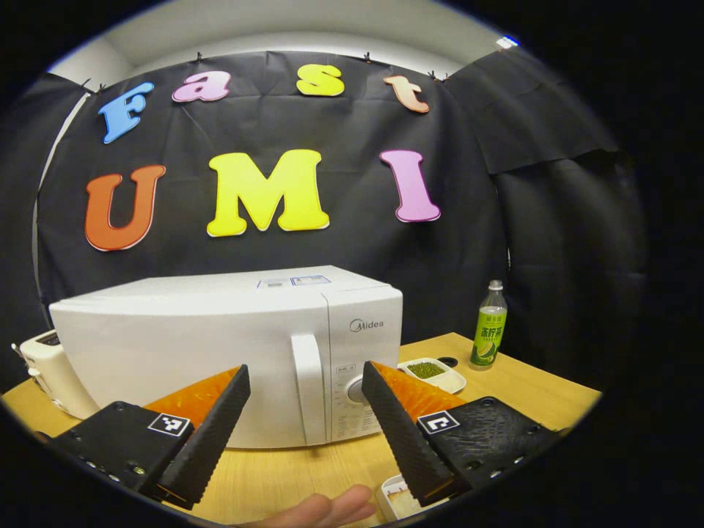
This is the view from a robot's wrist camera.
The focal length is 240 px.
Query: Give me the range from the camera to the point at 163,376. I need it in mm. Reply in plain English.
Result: The depth of the point at 163,376 is 136 mm.
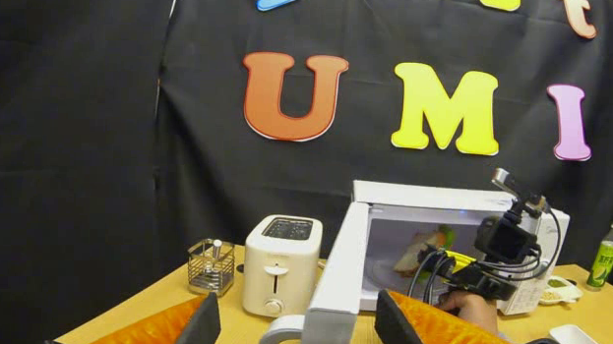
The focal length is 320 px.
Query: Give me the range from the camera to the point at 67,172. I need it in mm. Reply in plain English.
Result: The depth of the point at 67,172 is 588 mm.
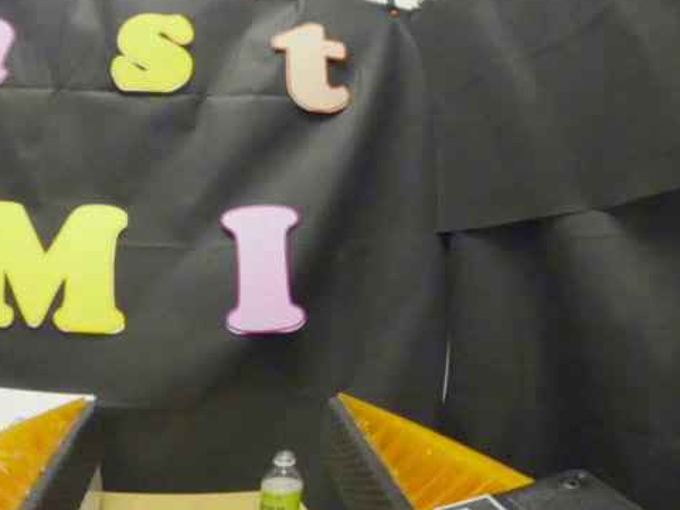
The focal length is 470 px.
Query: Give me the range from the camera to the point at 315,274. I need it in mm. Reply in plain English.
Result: The depth of the point at 315,274 is 928 mm.
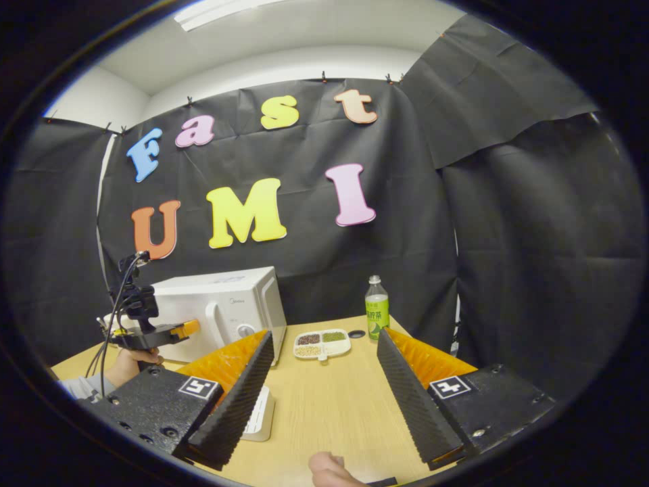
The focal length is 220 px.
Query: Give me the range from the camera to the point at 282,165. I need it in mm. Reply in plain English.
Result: The depth of the point at 282,165 is 860 mm.
